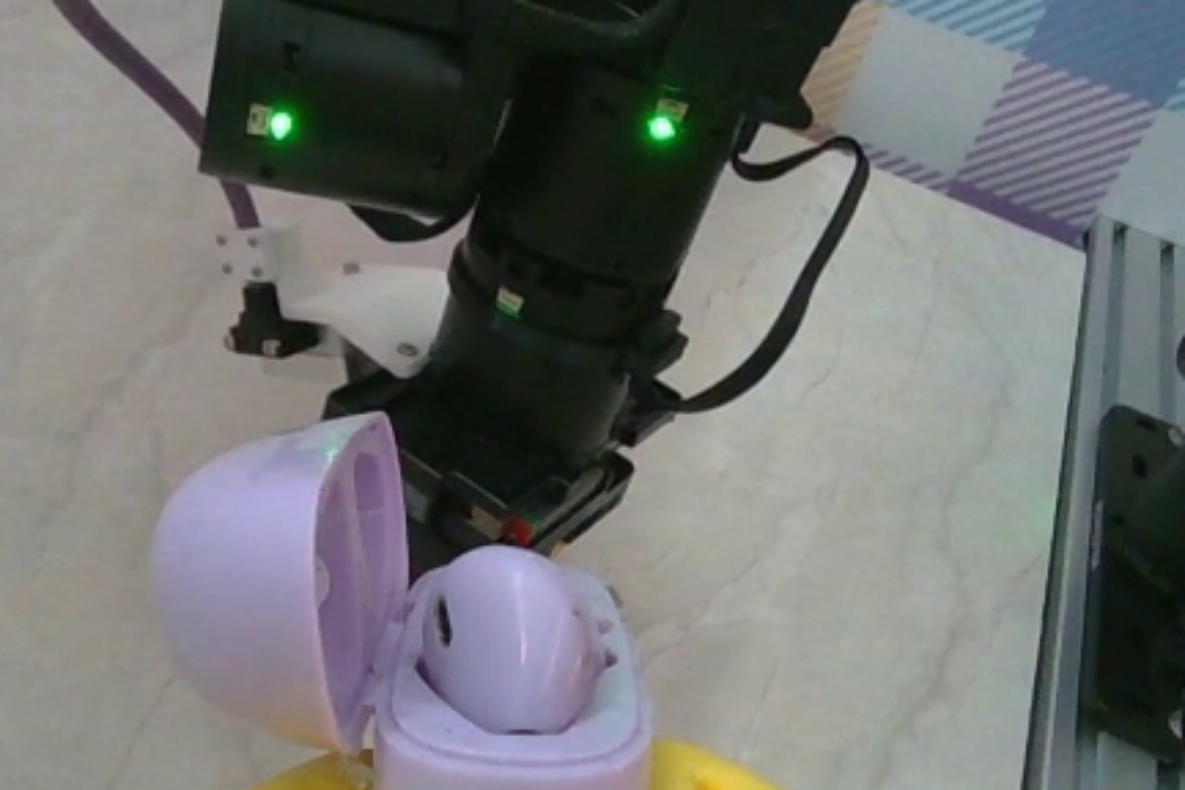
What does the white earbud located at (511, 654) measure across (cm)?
1.1 centimetres

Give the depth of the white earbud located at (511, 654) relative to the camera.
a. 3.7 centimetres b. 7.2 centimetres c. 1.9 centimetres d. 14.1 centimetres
b

